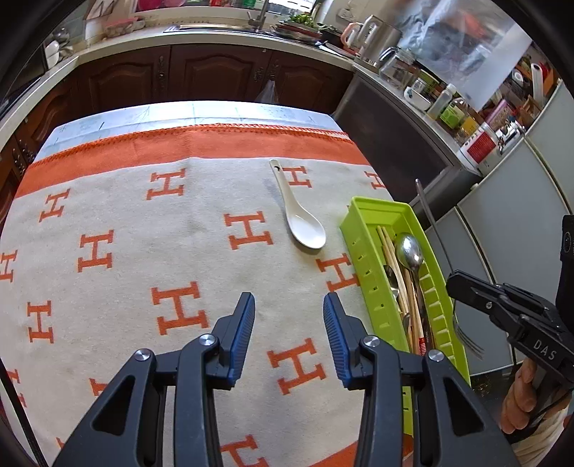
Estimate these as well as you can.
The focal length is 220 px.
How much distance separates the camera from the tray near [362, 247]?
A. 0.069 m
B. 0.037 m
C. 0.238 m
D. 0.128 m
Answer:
C
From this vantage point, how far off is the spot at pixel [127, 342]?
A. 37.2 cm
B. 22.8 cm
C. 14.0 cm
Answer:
C
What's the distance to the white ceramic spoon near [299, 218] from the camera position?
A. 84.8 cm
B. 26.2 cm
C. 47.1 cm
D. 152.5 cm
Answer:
B
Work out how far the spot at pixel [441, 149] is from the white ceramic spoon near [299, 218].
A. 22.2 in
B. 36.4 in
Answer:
A
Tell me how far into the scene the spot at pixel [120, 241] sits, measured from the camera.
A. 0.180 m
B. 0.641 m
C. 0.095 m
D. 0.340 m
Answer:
A
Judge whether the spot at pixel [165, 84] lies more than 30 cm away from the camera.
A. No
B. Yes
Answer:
B
